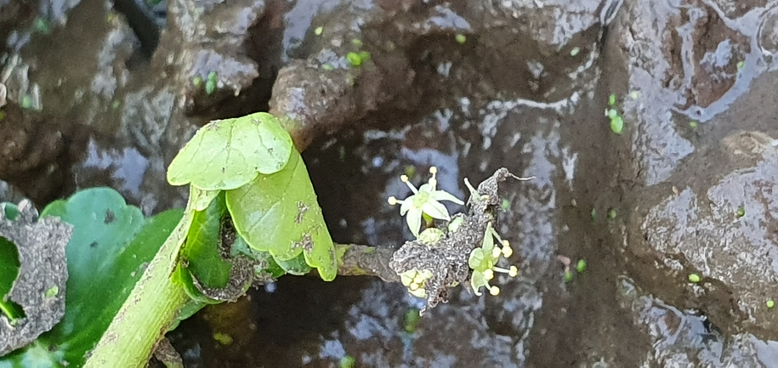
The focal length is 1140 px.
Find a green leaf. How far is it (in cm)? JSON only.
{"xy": [284, 217], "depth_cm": 7.7}
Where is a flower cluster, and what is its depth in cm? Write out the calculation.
Pixel: (434, 234)
Endpoints: (400, 177), (499, 292)
Size in the image = sqrt((499 - 400)^2 + (292 - 177)^2) = 152 px
Real size ≈ 1.1 cm
Distance from the camera = focal length * real size / size in the image = 1140 * 1.1 / 152 = 8.2 cm
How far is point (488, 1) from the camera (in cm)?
9.5
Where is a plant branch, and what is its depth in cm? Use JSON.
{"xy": [366, 261], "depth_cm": 8.5}
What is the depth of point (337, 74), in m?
0.09
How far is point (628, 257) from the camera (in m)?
0.09
